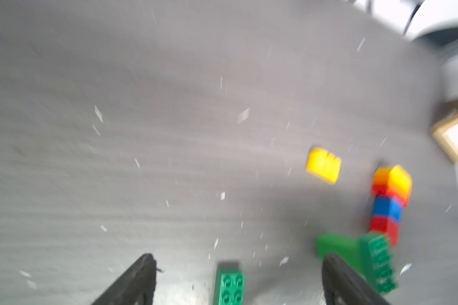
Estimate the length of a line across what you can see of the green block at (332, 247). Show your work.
True size ≈ 6.6 cm
Edge pixels: (316, 241), (360, 257)
Size in pixels = √((360 - 316)² + (257 - 241)²) = 47 px
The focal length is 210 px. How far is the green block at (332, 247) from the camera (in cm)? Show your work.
Distance = focal length · true size / size in pixels = 210 · 6.6 / 47 = 29.5 cm
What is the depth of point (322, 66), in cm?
41.2
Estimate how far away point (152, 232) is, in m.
0.243
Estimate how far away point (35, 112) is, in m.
0.216
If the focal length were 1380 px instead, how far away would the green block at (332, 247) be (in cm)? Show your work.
Distance = focal length · true size / size in pixels = 1380 · 6.6 / 47 = 193.8 cm
